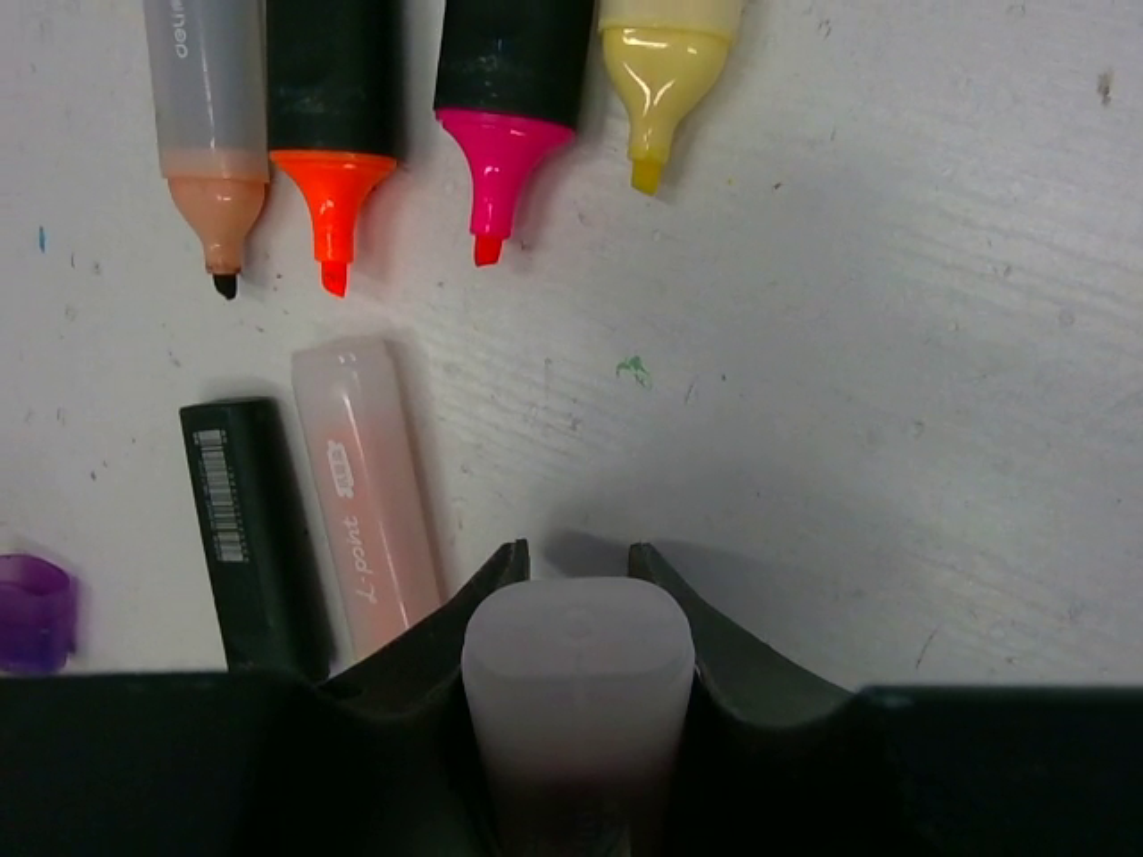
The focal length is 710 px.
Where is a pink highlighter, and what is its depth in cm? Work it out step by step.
Position in the image: (513, 54)
Endpoints: (440, 121), (573, 137)
Apparent span = sqrt((573 - 440)^2 + (137 - 121)^2) = 134 px
Actual span: about 2.4 cm
Depth = focal length * actual span / apparent span = 710 * 2.4 / 134 = 12.7 cm
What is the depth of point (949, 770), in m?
0.031
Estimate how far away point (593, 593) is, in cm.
8.5
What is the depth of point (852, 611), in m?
0.142
